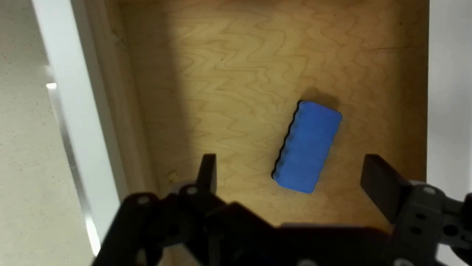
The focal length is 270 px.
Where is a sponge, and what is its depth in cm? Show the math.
Pixel: (306, 147)
Edge pixels: (290, 189), (322, 105)
Span in the image = √((322 − 290)² + (189 − 105)²) = 90 px
Real span ≈ 10.7 cm
Depth = focal length × real span ÷ span in the image = 270 × 10.7 ÷ 90 = 32.1 cm
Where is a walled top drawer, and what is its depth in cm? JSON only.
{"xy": [236, 74], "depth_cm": 31.1}
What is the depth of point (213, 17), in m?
0.293
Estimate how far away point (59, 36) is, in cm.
15.5
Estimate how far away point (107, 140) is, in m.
0.175
